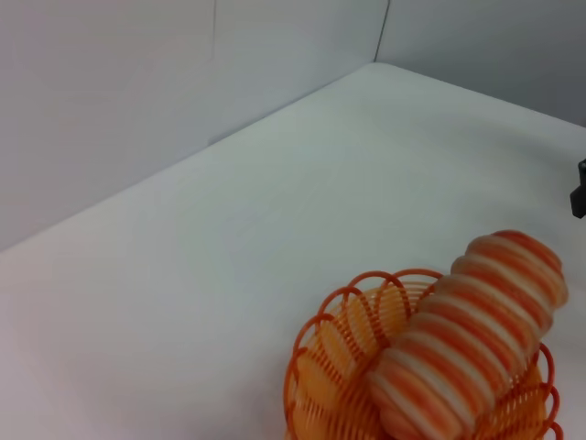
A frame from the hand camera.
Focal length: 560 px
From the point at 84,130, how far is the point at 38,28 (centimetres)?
8.8 cm
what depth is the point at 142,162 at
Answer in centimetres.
50.8 cm
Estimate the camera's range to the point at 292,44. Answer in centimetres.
65.1 cm
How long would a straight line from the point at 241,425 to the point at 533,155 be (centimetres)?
51.8 cm
